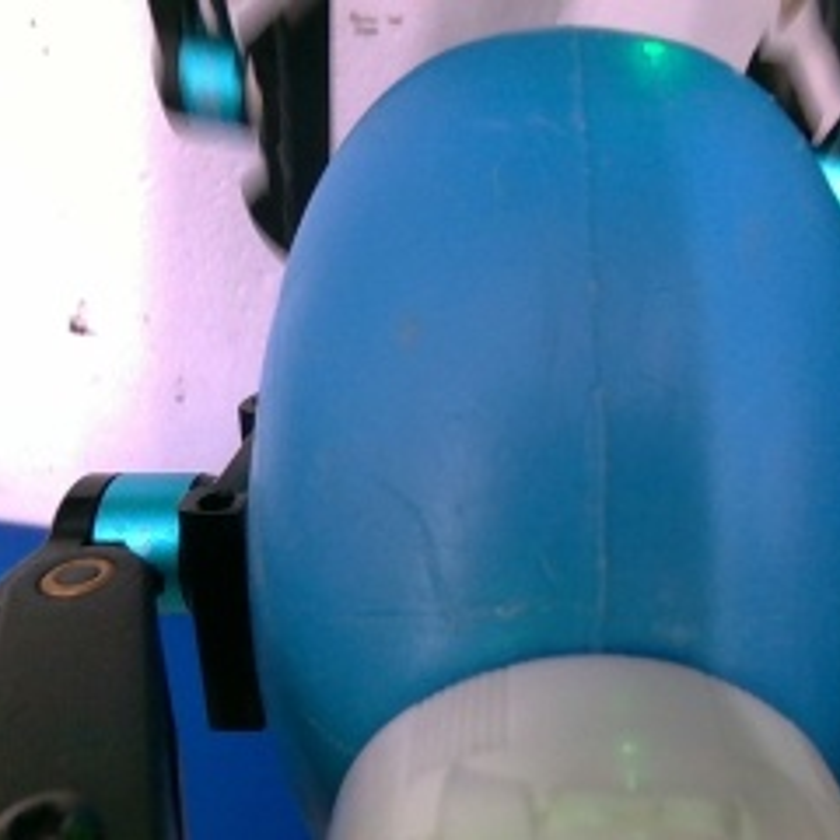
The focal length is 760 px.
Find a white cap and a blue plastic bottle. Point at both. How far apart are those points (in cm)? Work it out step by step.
White cap: at (575, 747), depth: about 5.3 cm
Blue plastic bottle: at (575, 470), depth: about 6.3 cm
Offset in the image plane: about 1.9 cm
Depth offset = 6.3 - 5.3 = 1.0 cm
Total distance = sqrt(offset in the image plane^2 + depth offset^2) = sqrt(1.9^2 + 1.0^2) = 2.1 cm
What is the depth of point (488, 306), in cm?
6.6
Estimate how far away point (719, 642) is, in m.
0.062
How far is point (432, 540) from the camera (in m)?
0.064
